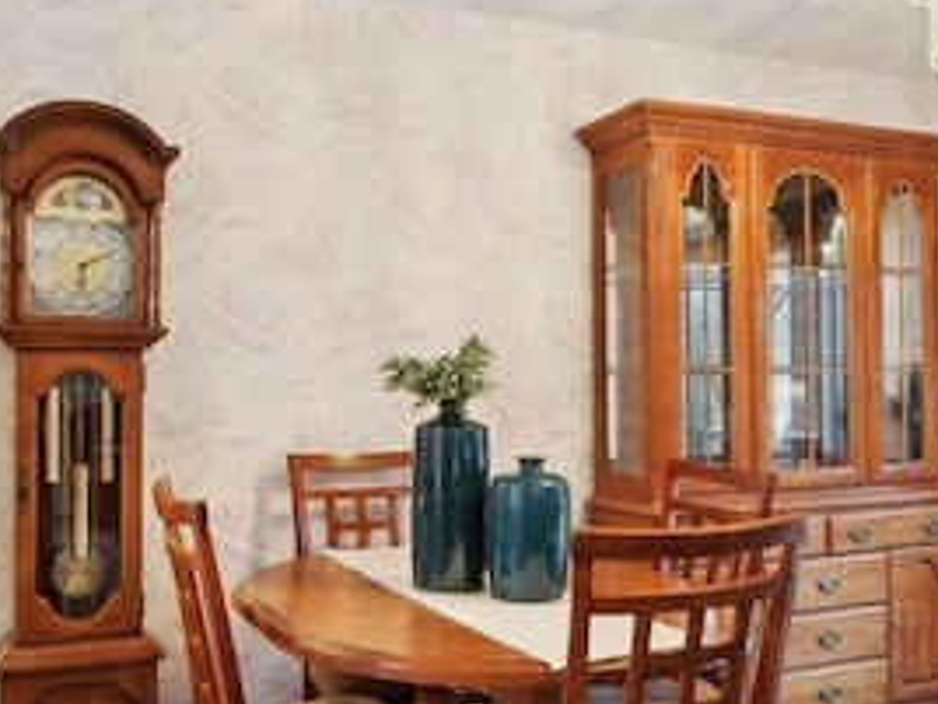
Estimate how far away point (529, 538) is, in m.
2.234
